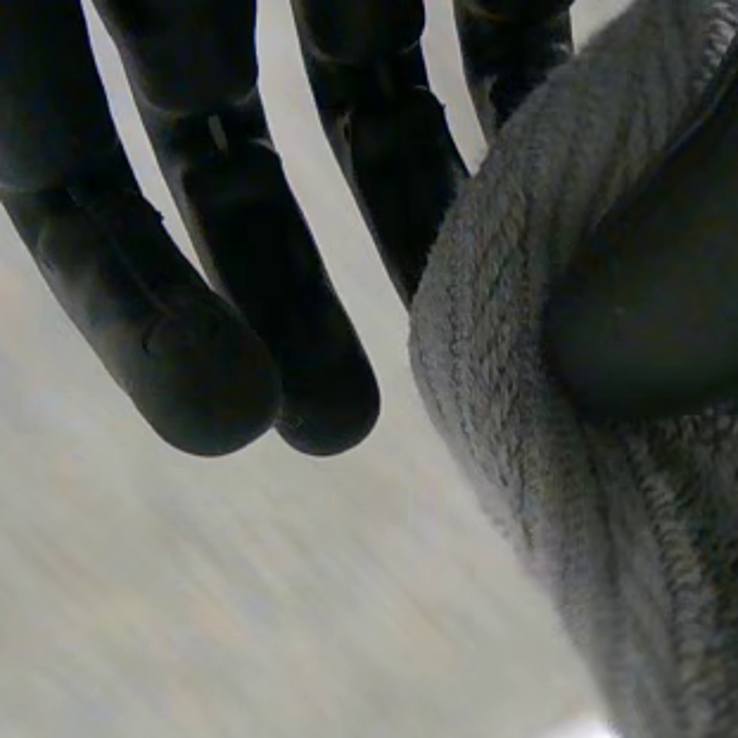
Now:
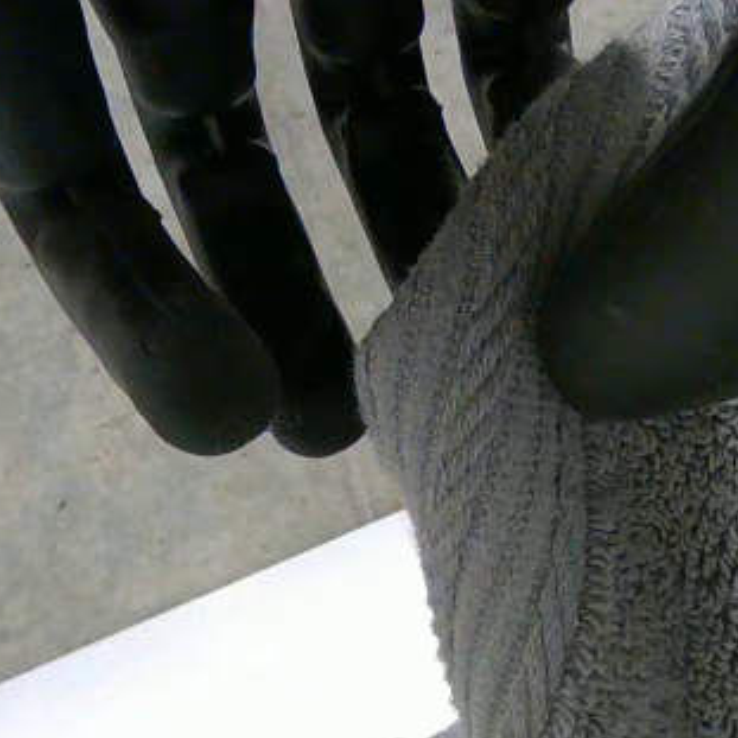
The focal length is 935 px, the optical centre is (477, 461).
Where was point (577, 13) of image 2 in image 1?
out of view
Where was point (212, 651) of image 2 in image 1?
out of view
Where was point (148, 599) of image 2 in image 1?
out of view
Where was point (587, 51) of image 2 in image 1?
out of view
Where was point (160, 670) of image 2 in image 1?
out of view
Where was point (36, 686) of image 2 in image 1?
out of view
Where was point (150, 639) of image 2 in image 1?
out of view
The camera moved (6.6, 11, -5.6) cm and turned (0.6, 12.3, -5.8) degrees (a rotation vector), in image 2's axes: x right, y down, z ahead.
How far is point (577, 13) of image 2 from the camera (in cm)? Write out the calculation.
Match in image 1: out of view, so can't triangulate
Depth ≈ 81.3 cm
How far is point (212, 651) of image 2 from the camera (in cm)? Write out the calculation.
Match in image 1: out of view, so can't triangulate
Depth ≈ 56.5 cm
